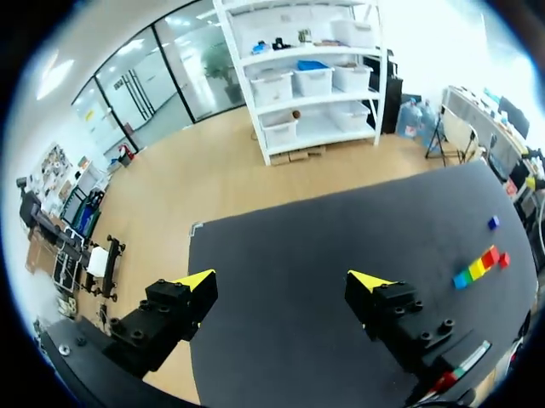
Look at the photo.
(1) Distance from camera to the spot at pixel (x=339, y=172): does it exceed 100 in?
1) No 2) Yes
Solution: 1) No
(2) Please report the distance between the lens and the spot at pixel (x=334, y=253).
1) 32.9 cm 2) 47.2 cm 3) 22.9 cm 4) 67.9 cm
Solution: 1) 32.9 cm
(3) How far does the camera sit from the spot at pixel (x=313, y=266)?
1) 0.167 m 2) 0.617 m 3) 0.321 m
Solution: 3) 0.321 m
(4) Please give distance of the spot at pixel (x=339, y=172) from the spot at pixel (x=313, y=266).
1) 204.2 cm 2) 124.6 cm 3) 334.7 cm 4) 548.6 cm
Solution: 2) 124.6 cm
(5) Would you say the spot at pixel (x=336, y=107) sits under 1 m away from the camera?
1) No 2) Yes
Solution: 1) No
